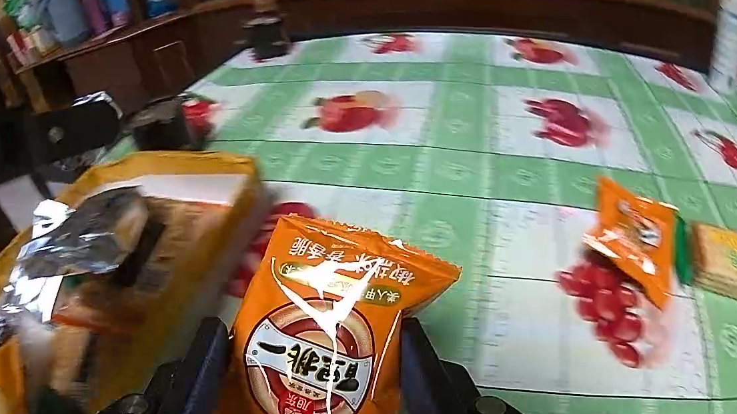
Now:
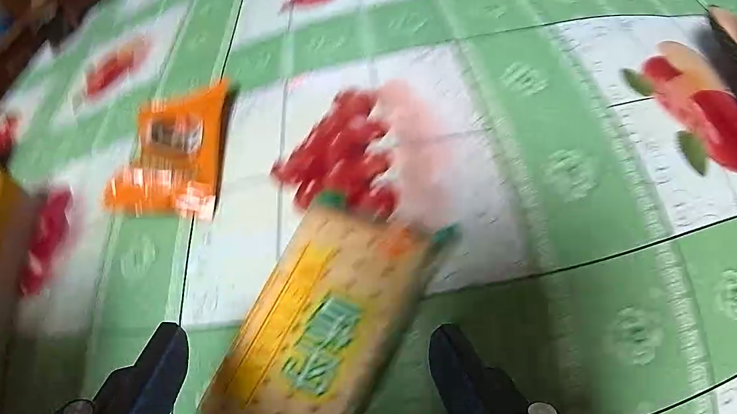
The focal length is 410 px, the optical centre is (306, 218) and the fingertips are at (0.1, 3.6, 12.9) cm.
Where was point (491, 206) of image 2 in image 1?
[691, 349]
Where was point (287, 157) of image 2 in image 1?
[566, 273]
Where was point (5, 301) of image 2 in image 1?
[215, 288]
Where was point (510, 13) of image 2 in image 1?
[704, 210]
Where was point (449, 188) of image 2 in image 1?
[671, 331]
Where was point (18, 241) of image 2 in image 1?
[246, 235]
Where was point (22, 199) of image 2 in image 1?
[261, 198]
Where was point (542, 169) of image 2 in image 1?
[718, 333]
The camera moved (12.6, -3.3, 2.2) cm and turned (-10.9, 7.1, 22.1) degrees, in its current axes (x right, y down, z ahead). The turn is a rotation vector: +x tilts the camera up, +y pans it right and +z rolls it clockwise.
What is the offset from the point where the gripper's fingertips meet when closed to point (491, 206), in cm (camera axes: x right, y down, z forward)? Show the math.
Match in image 1: (691, 349)
Lens distortion: too large to triangulate
Estimated depth ≈ 14.4 cm
Right of the camera ≈ 7.0 cm
Down from the camera ≈ -0.5 cm
From the fingertips = (right, down, depth) - fingertips = (7.0, -0.5, 14.4) - (0.1, 3.6, 12.9) = (6.9, -4.1, 1.5) cm
Is that point where the fingertips would close? no
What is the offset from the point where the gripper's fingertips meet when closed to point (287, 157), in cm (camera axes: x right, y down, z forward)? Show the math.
Match in image 1: (566, 273)
Lens distortion: too large to triangulate
Estimated depth ≈ 19.2 cm
Right of the camera = (x - centre x) · depth / focal length = (287 - 306) · 19.2 / 410 = -0.9 cm
Down from the camera = (y - centre y) · depth / focal length = (157 - 218) · 19.2 / 410 = -2.9 cm
From the fingertips = (right, down, depth) - fingertips = (-0.9, -2.9, 19.2) - (0.1, 3.6, 12.9) = (-1.0, -6.5, 6.3) cm
Is that point where the fingertips would close? no
